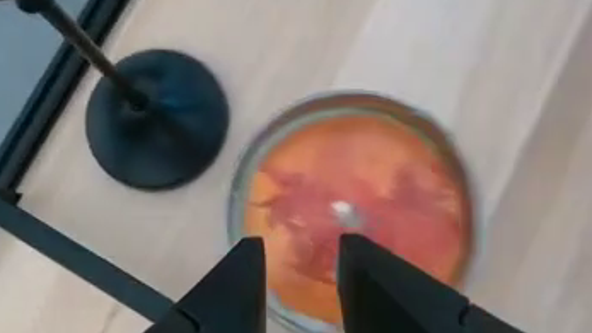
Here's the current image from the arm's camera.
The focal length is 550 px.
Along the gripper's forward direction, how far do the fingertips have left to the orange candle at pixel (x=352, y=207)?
Around 5.9 centimetres forward.
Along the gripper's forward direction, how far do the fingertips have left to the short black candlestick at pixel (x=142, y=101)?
Around 13.5 centimetres forward.
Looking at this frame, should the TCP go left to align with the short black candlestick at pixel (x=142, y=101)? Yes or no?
Yes.
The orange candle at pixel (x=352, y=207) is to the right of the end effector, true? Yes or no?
Yes.
